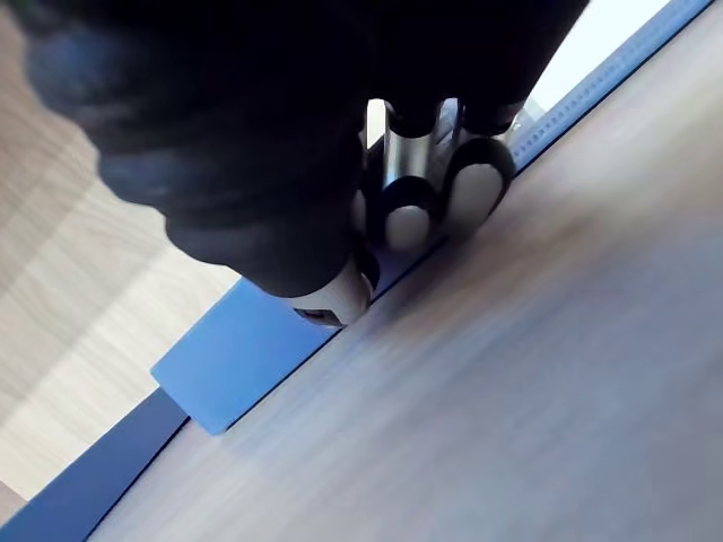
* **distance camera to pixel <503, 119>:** 0.091m
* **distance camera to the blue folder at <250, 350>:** 0.145m
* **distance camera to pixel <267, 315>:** 0.139m
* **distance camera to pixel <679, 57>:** 0.114m
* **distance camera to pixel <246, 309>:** 0.140m
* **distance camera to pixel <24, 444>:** 0.416m
